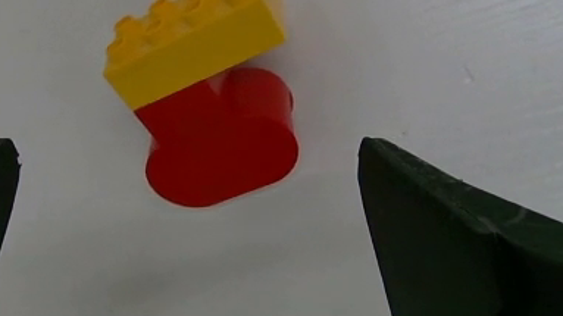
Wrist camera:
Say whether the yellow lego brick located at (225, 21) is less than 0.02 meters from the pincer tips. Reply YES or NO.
NO
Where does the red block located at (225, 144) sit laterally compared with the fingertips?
Right: 1.4 centimeters
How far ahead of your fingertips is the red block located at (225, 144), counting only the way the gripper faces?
3.9 centimeters
